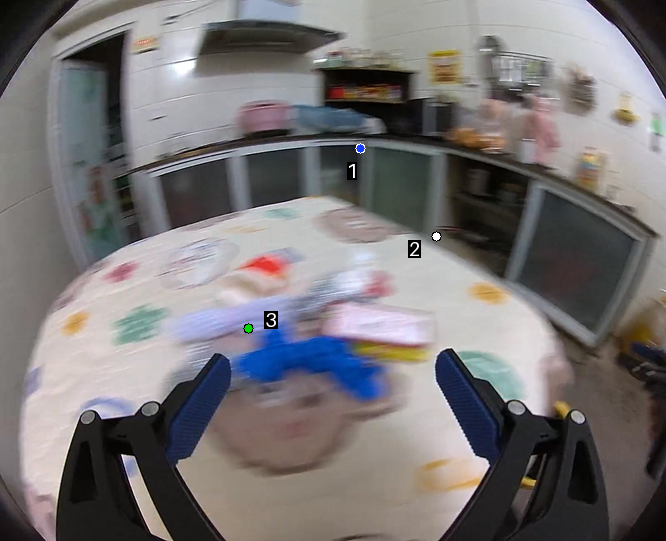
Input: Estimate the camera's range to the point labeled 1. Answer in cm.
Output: about 159.5 cm
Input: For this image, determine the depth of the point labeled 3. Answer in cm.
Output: about 29.7 cm
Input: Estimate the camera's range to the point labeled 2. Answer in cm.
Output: about 142.7 cm
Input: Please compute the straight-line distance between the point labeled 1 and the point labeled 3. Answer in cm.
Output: about 165.9 cm
